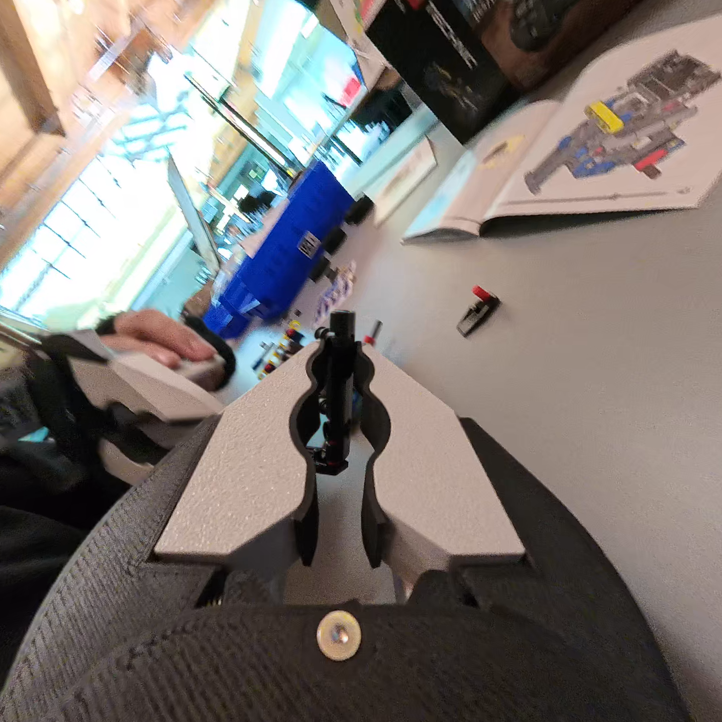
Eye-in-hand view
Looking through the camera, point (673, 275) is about 14.4 centimetres away.
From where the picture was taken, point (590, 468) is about 12.5 centimetres away.
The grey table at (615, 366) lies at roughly 14.0 centimetres from the camera.
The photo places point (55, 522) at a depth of 29.8 centimetres.
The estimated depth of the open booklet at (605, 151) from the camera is 19.9 centimetres.
